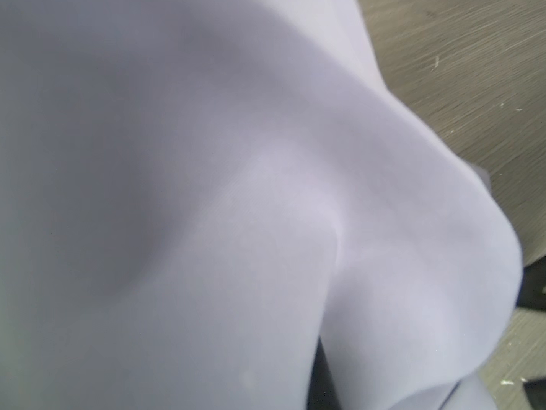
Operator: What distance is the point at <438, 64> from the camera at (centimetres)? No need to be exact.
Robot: It's roughly 23 centimetres from the lens.
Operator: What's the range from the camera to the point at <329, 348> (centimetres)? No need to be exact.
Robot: The camera is 13 centimetres from the point at <329, 348>.
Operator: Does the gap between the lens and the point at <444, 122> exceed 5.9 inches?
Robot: Yes.
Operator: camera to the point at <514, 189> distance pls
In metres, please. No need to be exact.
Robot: 0.20 metres, roughly.
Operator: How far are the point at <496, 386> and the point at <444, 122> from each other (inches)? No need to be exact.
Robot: Just about 7 inches.
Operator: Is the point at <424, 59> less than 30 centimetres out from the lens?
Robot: Yes.
